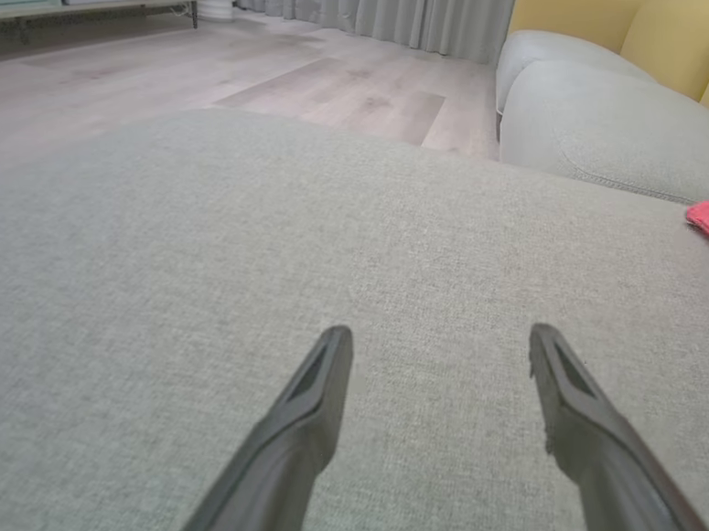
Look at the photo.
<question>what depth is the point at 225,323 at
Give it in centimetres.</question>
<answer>20.2 centimetres</answer>
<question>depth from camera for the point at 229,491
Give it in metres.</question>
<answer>0.066 metres</answer>
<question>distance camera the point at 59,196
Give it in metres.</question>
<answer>0.293 metres</answer>
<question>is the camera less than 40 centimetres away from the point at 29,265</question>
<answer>yes</answer>
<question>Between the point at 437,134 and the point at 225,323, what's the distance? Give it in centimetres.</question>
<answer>167.2 centimetres</answer>
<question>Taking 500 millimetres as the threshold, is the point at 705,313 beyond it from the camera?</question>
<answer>no</answer>
